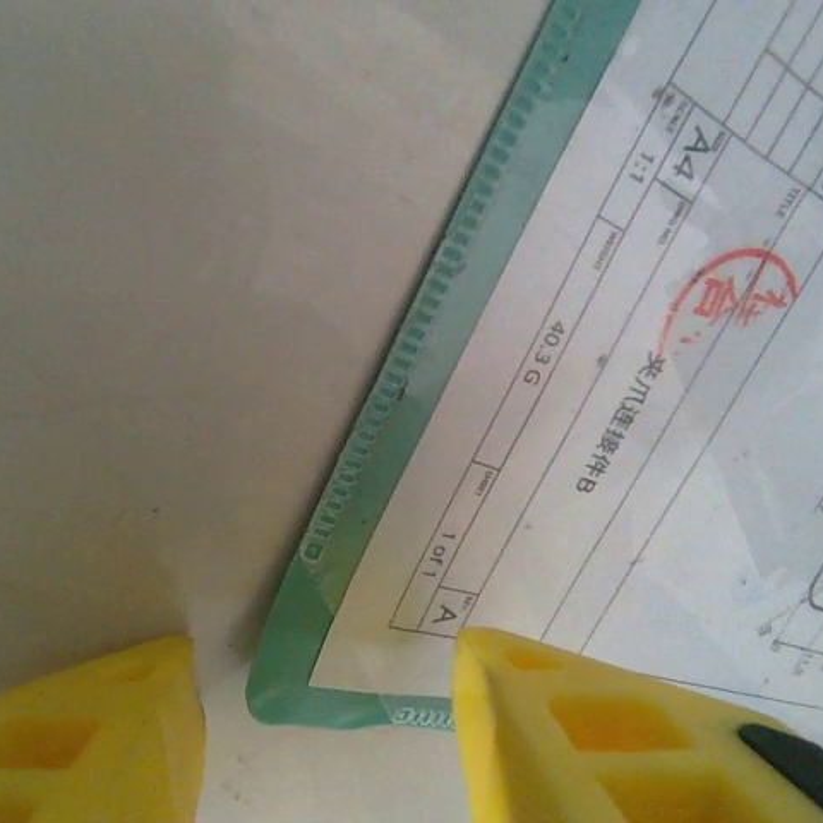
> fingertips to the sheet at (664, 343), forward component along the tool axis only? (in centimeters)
1.9cm
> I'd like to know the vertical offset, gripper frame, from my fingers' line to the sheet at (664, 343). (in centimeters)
4.0cm up
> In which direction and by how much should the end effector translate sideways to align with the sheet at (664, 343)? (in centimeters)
4.6cm right
